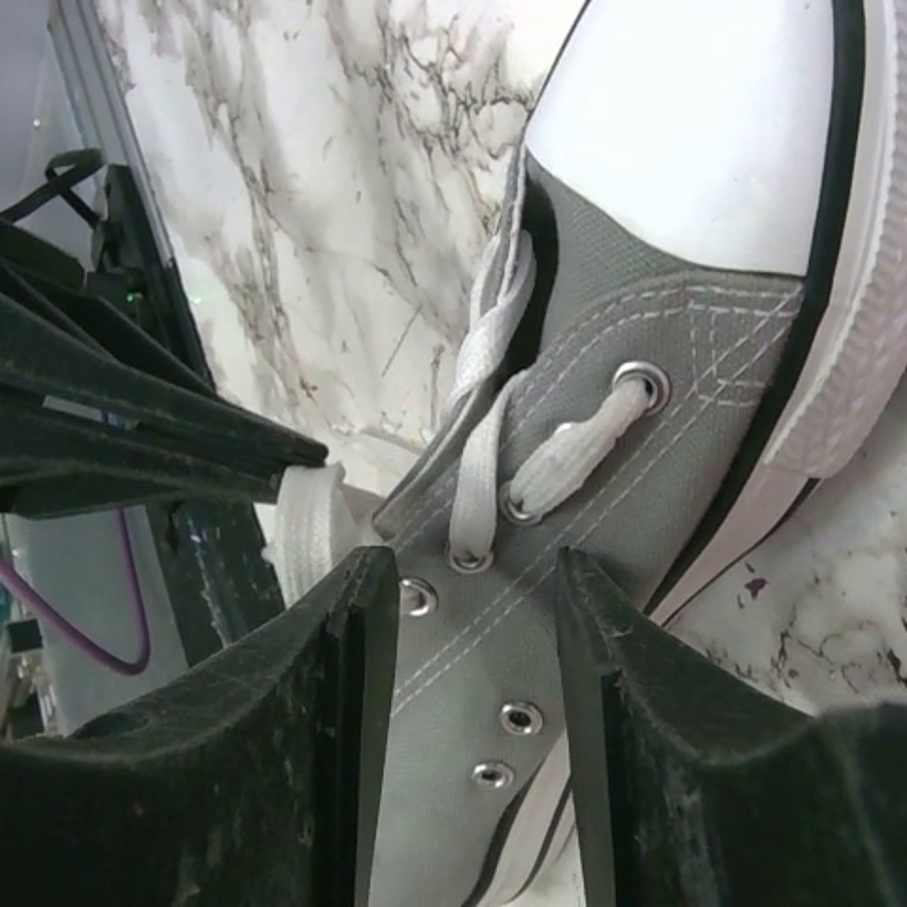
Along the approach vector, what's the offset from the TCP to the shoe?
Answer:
1.7 centimeters
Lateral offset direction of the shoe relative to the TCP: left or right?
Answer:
Right
